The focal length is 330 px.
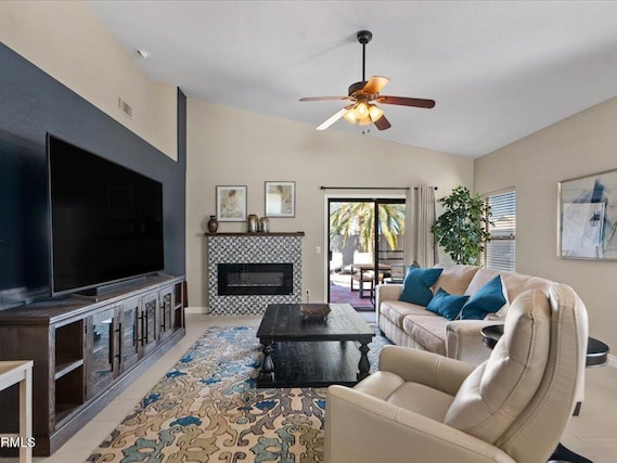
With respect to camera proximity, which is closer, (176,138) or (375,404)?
(375,404)

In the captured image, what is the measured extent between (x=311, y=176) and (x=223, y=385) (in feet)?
12.8

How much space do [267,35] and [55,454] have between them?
3780 mm

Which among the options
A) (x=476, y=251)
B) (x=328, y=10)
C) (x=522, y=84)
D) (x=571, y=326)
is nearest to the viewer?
(x=571, y=326)

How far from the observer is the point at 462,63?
326 cm

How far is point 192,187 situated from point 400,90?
374cm

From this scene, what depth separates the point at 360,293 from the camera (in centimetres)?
643

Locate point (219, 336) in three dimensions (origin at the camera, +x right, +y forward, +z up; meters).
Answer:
(-1.16, 4.28, -1.37)

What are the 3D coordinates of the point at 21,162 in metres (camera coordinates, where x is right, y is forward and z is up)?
(-2.03, 2.29, 0.49)

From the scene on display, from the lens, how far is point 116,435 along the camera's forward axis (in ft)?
7.00

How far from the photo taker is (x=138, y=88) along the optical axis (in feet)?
14.1

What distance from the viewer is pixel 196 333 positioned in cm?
447

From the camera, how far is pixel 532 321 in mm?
1054

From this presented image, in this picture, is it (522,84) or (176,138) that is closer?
(522,84)

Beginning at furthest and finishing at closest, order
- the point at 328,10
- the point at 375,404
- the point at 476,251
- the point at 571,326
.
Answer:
the point at 476,251
the point at 328,10
the point at 375,404
the point at 571,326

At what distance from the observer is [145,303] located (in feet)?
10.7

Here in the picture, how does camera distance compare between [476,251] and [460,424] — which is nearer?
[460,424]

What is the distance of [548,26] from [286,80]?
2795 mm

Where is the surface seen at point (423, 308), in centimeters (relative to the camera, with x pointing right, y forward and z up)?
(132, 380, -89)

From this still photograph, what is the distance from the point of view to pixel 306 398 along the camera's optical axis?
2.59 meters

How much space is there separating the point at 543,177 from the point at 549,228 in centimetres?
66

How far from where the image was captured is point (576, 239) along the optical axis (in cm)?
369

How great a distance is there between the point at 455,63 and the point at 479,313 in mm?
2417
